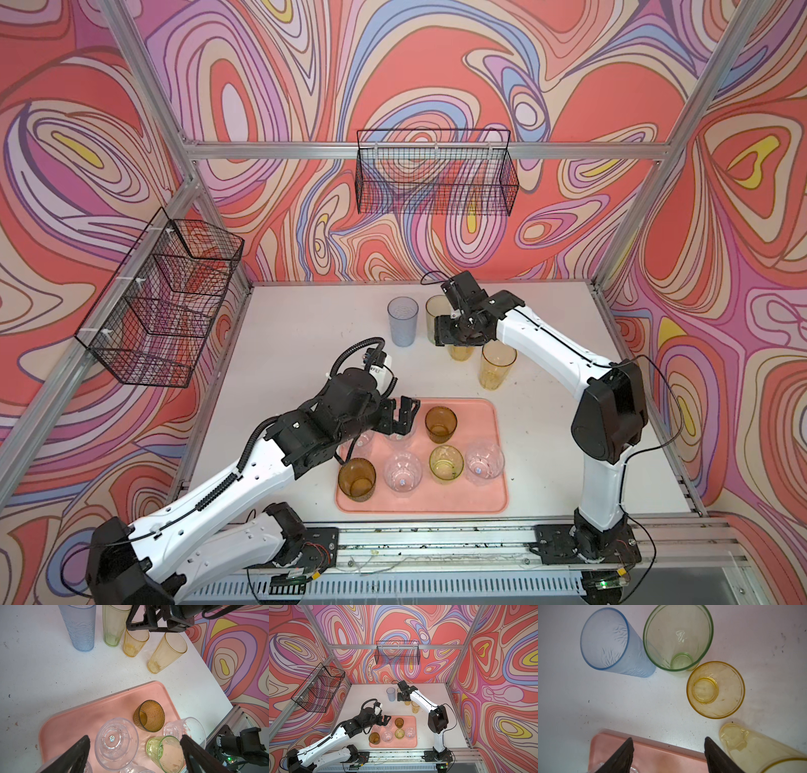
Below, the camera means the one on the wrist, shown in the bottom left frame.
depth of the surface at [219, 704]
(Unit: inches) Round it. Its depth is about 19 inches.
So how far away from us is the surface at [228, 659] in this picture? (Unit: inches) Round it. I'd estimate 21 inches.
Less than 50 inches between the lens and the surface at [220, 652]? Yes
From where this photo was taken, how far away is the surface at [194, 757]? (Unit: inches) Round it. Estimated at 3 inches.
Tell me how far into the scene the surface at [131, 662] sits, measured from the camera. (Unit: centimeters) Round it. It's 37 centimeters away.
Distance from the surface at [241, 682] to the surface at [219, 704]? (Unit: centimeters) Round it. They're about 18 centimeters apart.
